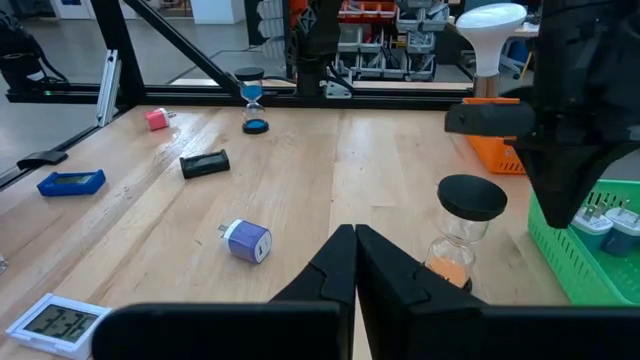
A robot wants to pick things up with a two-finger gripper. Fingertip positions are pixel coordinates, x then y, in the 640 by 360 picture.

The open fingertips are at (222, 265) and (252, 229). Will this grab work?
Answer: Yes

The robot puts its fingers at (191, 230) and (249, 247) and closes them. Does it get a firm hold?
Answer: No

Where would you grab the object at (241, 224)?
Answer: [[211, 253], [283, 249]]

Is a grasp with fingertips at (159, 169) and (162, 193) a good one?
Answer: No

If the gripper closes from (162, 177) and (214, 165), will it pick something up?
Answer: No

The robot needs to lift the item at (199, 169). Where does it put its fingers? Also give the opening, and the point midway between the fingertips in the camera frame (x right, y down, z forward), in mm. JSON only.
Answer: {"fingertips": [[177, 174], [232, 161]], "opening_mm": 77, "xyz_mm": [-166, -22, 466]}

